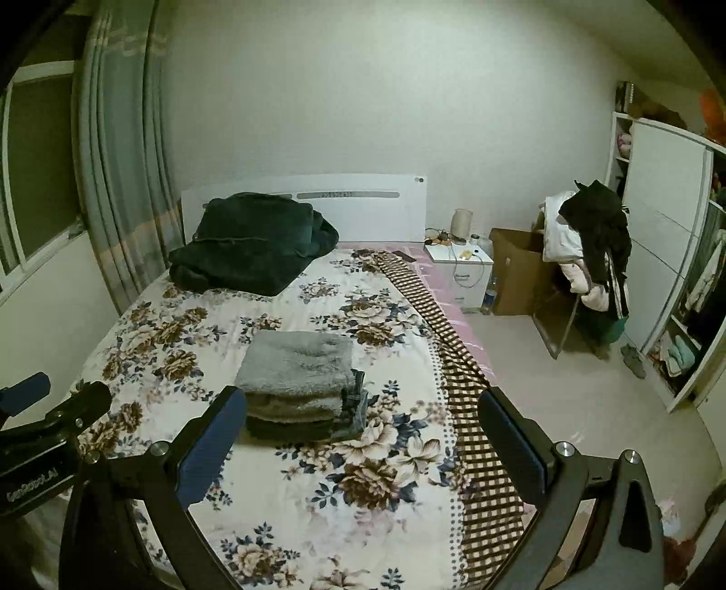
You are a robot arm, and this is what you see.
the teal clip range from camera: Not in view
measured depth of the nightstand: 2.03 m
